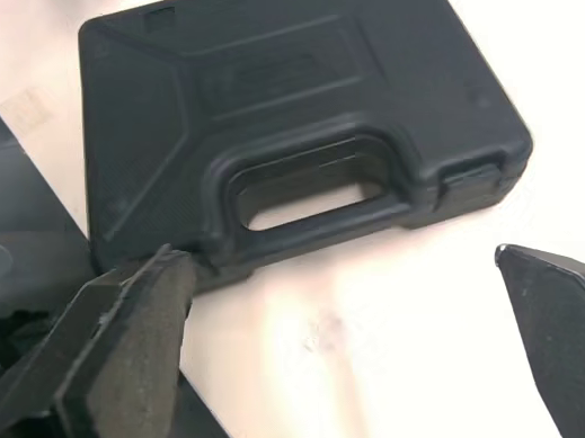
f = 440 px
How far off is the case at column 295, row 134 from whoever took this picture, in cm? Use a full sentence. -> In this image, the depth of the case at column 295, row 134 is roughly 21.8 cm.
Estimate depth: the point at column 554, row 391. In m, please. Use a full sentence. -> Seen from the camera, the point at column 554, row 391 lies at a depth of 0.077 m.
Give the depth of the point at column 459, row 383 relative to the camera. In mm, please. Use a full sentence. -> The distance between the lens and the point at column 459, row 383 is 218 mm.
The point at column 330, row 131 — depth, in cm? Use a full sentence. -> Looking through the camera, the point at column 330, row 131 is about 21.7 cm away.
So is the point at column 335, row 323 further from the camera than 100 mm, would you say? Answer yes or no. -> yes
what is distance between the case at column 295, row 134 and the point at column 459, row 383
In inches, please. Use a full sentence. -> The actual distance between the case at column 295, row 134 and the point at column 459, row 383 is close to 5.8 in.
